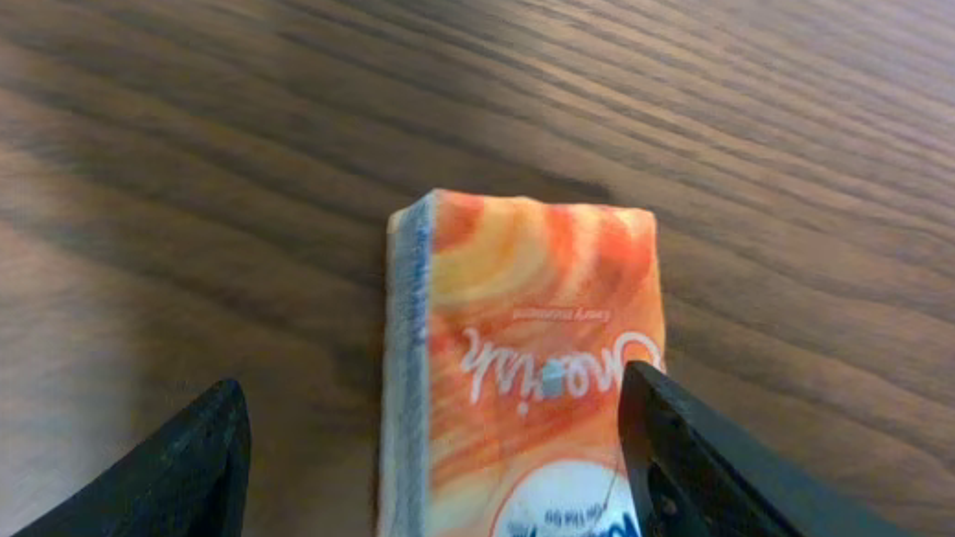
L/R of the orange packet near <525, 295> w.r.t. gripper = right
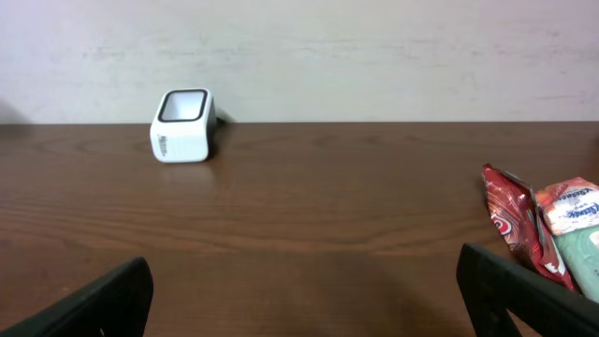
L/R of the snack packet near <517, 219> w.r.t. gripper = right
